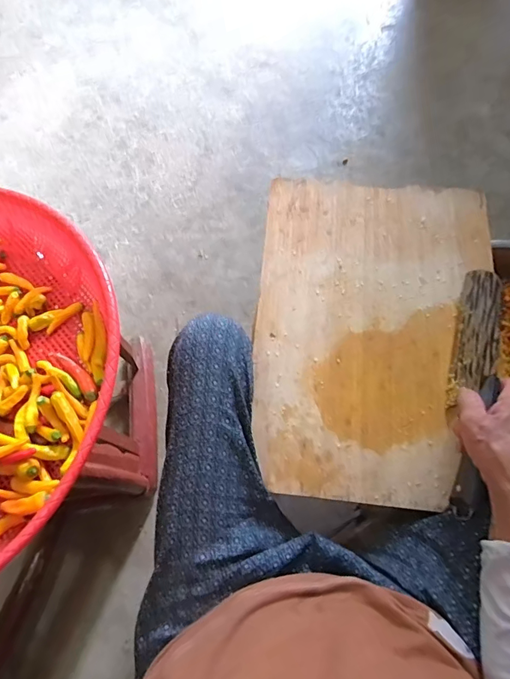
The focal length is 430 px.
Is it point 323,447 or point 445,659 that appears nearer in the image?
point 445,659

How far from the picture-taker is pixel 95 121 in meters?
1.149

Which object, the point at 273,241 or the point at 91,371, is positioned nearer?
the point at 91,371

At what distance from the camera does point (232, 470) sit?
0.460 m

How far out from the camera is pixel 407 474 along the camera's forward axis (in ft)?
1.627

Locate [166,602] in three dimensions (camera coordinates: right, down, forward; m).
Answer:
(-0.092, 0.275, 0.442)

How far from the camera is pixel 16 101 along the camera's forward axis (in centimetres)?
119.6

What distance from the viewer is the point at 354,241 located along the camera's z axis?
0.616 m

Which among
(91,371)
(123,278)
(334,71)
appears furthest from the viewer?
(334,71)

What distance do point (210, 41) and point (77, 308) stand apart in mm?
1128

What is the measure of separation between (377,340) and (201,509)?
0.985 feet

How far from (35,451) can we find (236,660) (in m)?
0.263

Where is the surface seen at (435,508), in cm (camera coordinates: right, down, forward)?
(20.2, 19.0, 48.5)

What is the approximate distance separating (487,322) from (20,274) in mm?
560

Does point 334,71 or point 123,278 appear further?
point 334,71

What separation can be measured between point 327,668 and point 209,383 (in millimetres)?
267

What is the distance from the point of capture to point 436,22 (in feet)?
4.266

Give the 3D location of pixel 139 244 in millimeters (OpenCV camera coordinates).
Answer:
(-270, -221, 1004)

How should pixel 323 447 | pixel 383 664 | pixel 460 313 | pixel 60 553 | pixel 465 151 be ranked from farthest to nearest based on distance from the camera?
pixel 465 151 → pixel 60 553 → pixel 460 313 → pixel 323 447 → pixel 383 664

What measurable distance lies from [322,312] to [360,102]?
854 millimetres

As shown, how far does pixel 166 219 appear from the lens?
102.5cm

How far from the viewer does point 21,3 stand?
54.02 inches

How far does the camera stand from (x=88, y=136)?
1129 millimetres
